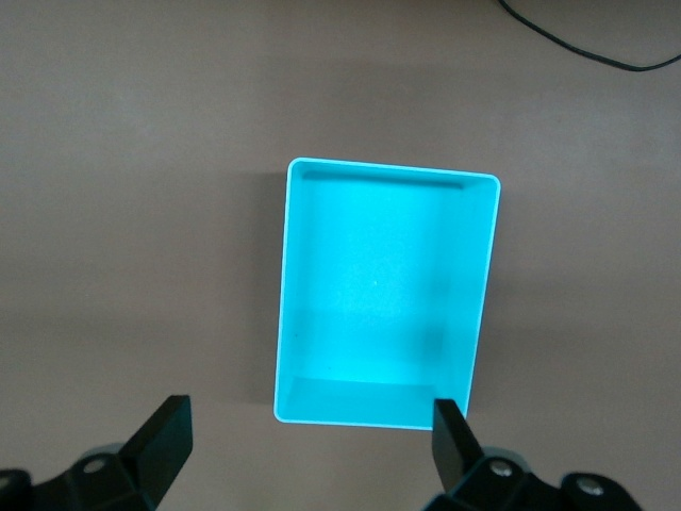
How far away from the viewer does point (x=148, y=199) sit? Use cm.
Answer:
Roughly 55.3 centimetres.
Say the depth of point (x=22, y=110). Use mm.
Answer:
Roughly 527 millimetres.
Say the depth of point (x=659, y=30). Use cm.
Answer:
Roughly 53.9 centimetres.
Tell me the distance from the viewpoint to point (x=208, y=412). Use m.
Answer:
Roughly 0.609 metres.
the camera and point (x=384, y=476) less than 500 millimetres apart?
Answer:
No.
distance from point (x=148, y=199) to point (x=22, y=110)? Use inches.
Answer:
Roughly 7.5 inches.
